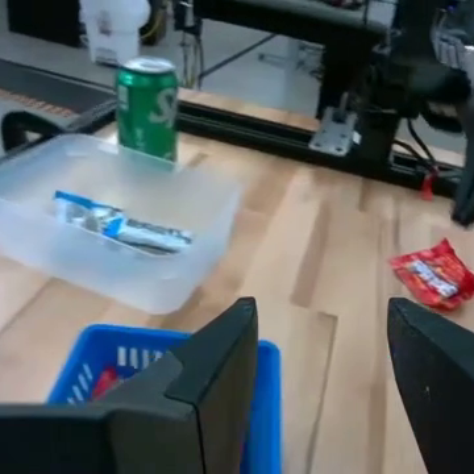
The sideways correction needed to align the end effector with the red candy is fourteen centimetres to the right.
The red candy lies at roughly forty-two centimetres from the camera.
